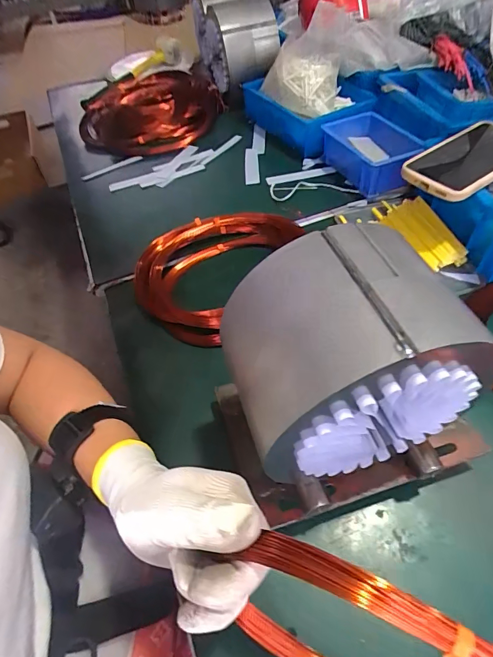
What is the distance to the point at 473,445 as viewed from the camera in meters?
0.322

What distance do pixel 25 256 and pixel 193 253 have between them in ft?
5.574

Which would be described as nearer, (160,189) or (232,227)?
(232,227)

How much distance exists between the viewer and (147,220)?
603 mm

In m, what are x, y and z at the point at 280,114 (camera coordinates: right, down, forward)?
(0.057, -0.355, 0.645)

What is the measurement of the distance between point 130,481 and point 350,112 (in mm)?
632

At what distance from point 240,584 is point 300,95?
0.697 metres

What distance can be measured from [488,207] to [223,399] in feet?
1.142

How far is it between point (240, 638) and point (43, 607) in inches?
5.75

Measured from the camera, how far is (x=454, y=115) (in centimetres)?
52.3

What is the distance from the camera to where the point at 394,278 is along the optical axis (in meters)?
0.211

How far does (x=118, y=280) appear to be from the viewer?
501mm

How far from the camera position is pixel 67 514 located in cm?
30.3

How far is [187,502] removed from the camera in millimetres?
208

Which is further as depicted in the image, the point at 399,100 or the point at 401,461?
the point at 399,100

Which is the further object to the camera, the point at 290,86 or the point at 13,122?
the point at 13,122

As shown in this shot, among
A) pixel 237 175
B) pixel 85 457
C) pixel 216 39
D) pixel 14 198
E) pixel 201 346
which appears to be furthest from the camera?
pixel 14 198

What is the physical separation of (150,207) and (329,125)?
310mm

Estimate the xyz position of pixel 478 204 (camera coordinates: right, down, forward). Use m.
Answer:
(0.258, -0.138, 0.432)

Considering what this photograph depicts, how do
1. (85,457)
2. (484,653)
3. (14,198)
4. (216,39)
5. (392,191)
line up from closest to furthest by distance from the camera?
1. (484,653)
2. (85,457)
3. (392,191)
4. (216,39)
5. (14,198)

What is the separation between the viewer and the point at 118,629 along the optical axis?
12.93 inches

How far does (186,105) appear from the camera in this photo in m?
0.740

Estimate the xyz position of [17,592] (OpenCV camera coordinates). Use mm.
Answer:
(-147, 169, 249)
